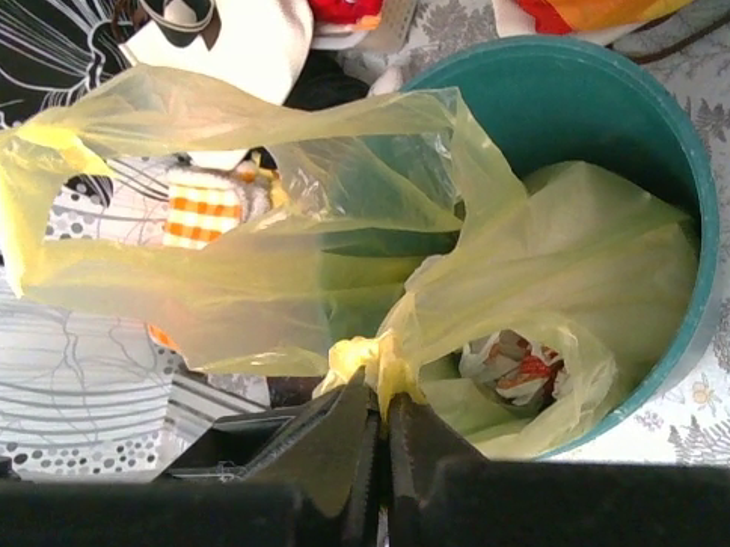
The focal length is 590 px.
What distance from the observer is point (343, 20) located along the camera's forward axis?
26.03 inches

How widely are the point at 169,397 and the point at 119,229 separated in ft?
0.91

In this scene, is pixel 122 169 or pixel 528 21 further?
pixel 122 169

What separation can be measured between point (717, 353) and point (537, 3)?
0.37 m

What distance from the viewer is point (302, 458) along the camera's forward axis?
3.35 inches

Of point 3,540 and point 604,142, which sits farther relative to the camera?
point 604,142

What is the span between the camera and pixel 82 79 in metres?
0.77

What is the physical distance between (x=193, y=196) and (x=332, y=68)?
0.26m

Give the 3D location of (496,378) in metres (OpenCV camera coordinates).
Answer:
(0.101, 0.081, 0.442)

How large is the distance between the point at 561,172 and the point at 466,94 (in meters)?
0.10

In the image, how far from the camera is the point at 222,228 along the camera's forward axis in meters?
0.79

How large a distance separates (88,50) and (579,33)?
602mm

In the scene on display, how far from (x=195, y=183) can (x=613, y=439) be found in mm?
615

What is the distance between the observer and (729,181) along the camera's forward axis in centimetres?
49.8

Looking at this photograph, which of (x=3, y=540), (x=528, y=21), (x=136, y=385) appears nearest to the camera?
(x=3, y=540)

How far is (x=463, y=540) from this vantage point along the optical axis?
0.03m

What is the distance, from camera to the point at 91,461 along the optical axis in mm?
844

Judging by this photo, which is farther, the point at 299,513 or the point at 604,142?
the point at 604,142

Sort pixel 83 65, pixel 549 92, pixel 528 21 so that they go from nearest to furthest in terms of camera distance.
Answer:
1. pixel 549 92
2. pixel 528 21
3. pixel 83 65

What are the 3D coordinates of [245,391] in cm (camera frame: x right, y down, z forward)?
(-17.0, 16.7, 82.8)

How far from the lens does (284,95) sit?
2.338 feet

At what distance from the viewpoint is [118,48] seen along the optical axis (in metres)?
0.80

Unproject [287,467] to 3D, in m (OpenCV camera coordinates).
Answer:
(-0.011, 0.027, 0.082)
